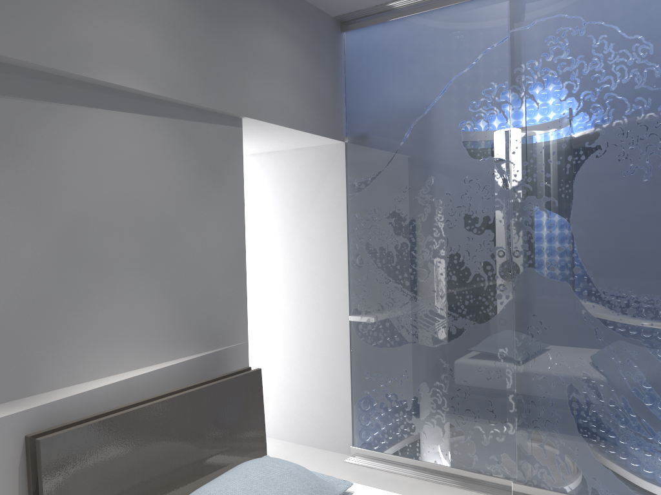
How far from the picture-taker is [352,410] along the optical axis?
3654 mm

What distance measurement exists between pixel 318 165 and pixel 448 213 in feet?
3.15

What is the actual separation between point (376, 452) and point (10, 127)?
2693mm

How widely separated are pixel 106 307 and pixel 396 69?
84.8 inches

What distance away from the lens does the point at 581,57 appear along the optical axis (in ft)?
9.19

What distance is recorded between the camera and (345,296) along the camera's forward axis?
3.64 metres

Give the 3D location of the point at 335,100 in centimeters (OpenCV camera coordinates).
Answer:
(3, -90, 351)

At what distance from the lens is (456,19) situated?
125 inches

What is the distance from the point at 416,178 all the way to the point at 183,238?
1463 mm

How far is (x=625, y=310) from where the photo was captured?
8.96ft

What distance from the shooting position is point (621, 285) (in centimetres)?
274

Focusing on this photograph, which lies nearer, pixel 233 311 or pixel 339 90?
pixel 233 311

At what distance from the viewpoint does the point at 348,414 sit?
3658mm

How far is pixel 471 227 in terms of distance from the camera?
3.16m

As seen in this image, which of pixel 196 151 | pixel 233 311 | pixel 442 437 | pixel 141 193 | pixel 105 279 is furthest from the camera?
pixel 442 437

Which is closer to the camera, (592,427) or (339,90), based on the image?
(592,427)

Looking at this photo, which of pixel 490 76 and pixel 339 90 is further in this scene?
pixel 339 90

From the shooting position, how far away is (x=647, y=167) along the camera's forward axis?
2.66m

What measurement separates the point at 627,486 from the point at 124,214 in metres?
2.62

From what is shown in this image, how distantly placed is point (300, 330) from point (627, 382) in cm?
197

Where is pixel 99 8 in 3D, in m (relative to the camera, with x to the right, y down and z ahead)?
(-0.84, -0.87, 2.08)

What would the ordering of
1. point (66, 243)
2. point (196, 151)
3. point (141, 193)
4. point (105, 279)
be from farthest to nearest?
1. point (196, 151)
2. point (141, 193)
3. point (105, 279)
4. point (66, 243)

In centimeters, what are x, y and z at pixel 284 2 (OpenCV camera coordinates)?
(-25, -131, 306)
